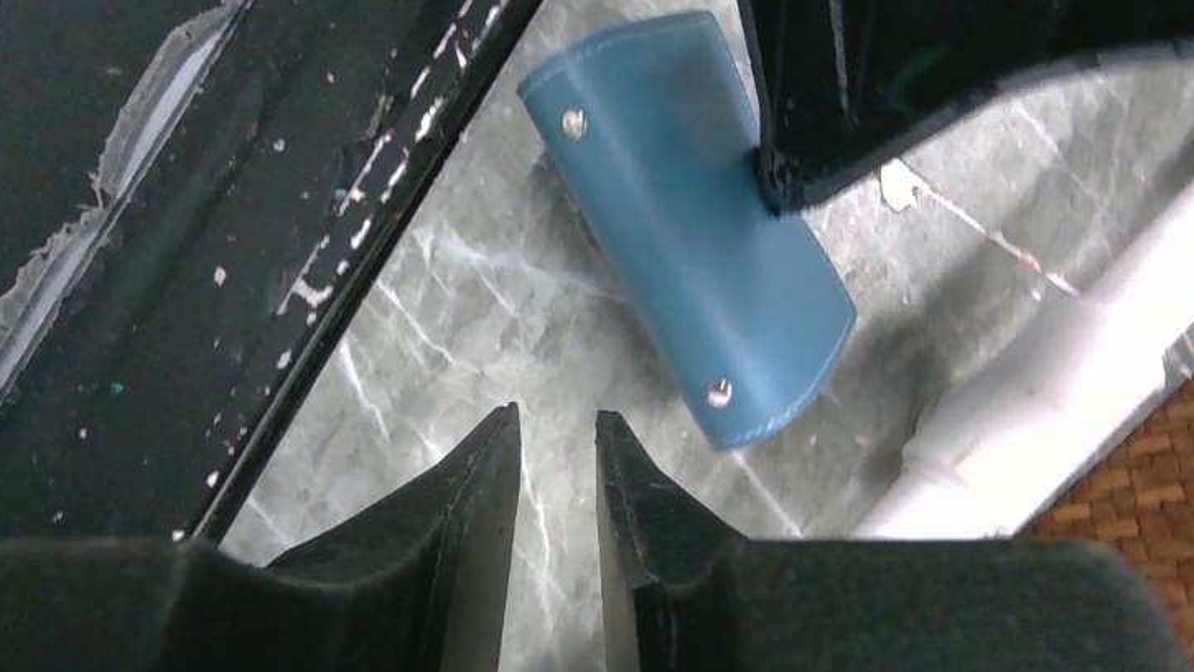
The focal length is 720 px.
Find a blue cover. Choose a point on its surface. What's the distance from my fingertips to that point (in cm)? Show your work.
Where the fingertips would meet: at (553, 427), depth: about 14.9 cm
Blue cover: at (725, 270), depth: about 17.7 cm
Forward = object depth - fingertip depth = 17.7 - 14.9 = 2.8 cm
Right of the fingertips: about 4.1 cm
Down from the fingertips: about -3.5 cm
Distance = sqrt(forward^2 + right^2 + down^2) = sqrt(2.8^2 + 4.1^2 + (-3.5)^2) = 6.1 cm
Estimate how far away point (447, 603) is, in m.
0.073
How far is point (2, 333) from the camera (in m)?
0.193
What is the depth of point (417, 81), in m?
0.211
